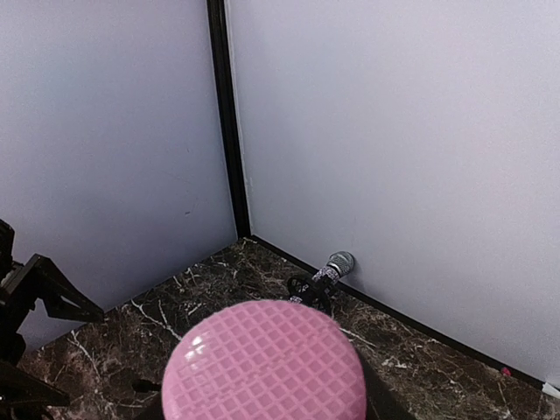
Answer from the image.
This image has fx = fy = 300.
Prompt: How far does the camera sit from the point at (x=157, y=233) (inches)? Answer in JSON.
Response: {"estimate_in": 27.0}

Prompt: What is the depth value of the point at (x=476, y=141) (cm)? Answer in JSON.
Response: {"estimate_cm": 33.7}

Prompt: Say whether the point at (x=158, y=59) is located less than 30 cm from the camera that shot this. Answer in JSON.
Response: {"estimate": false}

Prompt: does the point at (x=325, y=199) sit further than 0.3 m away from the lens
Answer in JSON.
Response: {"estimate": true}

